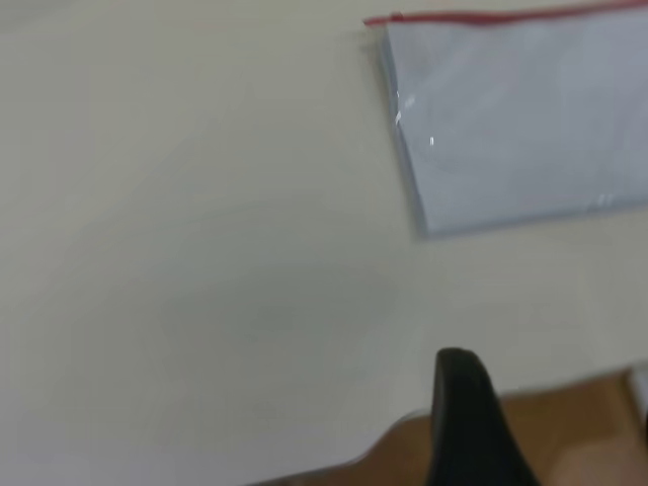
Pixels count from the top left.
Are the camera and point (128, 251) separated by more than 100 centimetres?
no
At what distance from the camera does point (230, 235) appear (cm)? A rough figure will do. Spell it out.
fifty-three centimetres
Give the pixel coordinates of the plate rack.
can't see any plate rack
